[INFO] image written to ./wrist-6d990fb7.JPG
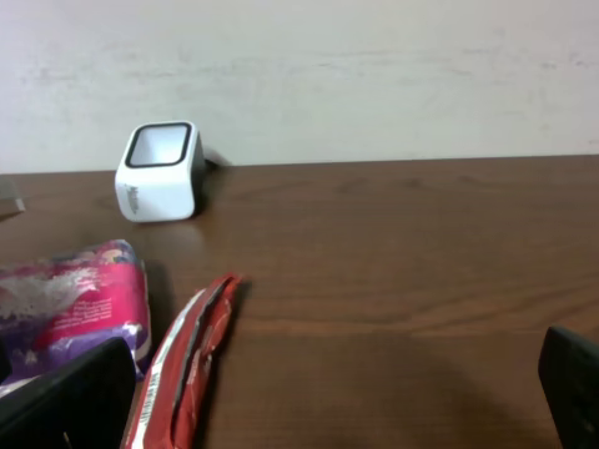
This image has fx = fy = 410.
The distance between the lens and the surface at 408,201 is 487 millimetres.
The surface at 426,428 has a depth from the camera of 242 millimetres.
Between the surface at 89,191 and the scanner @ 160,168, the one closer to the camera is the scanner @ 160,168.
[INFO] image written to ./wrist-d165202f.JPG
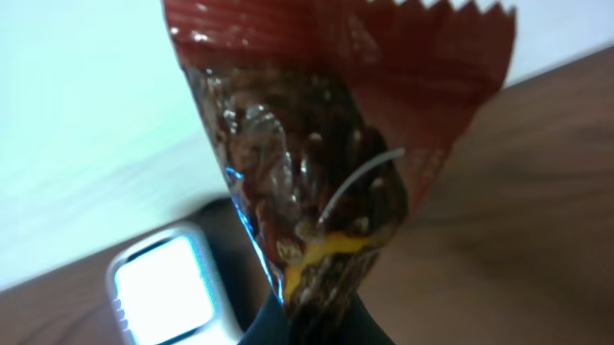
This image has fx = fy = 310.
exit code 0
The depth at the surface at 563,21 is 266 millimetres.
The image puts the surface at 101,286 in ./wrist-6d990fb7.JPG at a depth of 301 millimetres.
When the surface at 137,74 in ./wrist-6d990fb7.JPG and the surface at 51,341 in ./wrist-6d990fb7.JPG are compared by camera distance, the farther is the surface at 137,74 in ./wrist-6d990fb7.JPG.
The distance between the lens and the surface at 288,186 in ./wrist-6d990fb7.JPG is 554 millimetres.
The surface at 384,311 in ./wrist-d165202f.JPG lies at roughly 269 millimetres from the camera.
